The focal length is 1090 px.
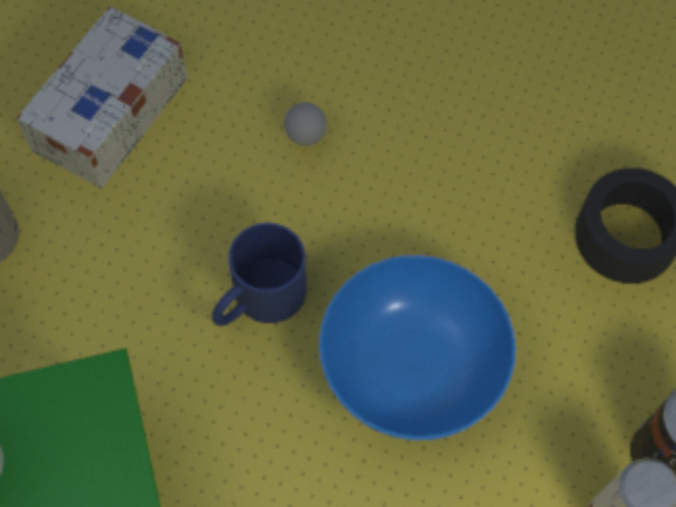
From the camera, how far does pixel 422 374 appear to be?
1.055 meters

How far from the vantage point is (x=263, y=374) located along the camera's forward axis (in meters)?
1.057

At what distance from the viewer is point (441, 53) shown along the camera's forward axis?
122.7 cm

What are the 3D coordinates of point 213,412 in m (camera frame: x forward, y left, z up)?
(1.040, 0.119, -0.152)

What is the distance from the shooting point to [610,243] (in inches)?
42.22

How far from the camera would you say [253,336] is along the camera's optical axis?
107.5 cm

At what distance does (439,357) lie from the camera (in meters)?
1.063

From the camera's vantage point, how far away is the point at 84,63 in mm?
1135

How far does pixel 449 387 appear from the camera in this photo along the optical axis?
1049 mm

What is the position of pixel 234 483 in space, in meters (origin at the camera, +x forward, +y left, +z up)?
(1.010, 0.096, -0.215)

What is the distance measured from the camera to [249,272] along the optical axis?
1101 mm

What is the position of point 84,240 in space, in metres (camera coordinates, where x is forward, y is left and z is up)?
(1.118, 0.255, 0.012)
